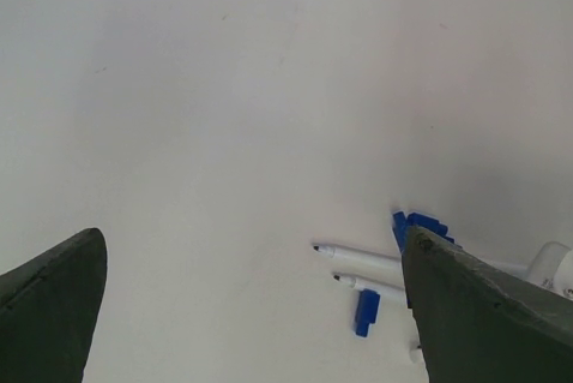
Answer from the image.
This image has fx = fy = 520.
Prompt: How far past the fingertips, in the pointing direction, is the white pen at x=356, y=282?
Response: 10.7 cm

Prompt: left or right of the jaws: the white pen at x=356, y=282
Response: Right

